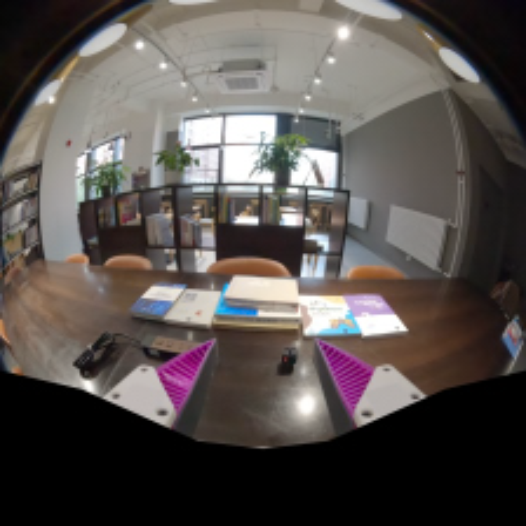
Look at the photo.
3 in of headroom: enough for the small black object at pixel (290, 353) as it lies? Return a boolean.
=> True
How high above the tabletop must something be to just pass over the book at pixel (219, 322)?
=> 1.1 in
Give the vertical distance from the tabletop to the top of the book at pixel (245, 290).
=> 3.7 in
